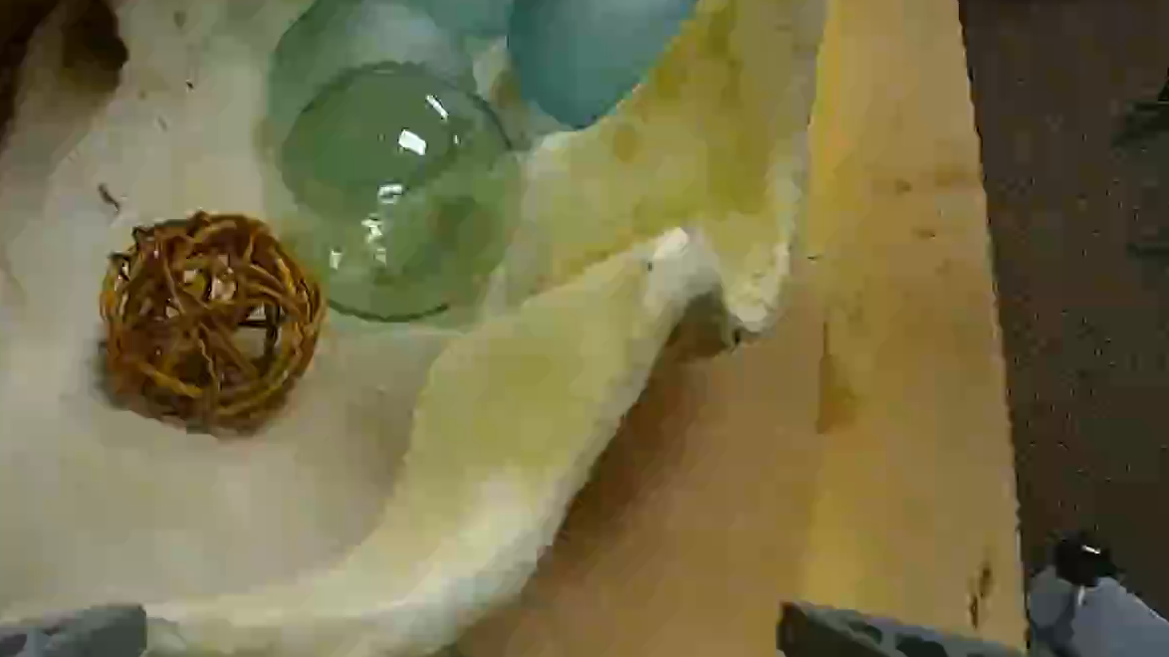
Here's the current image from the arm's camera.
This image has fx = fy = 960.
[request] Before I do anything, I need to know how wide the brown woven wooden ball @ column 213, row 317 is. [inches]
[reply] Approx. 3.1 in
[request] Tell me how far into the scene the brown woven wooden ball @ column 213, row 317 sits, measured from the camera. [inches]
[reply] Approx. 13.2 in
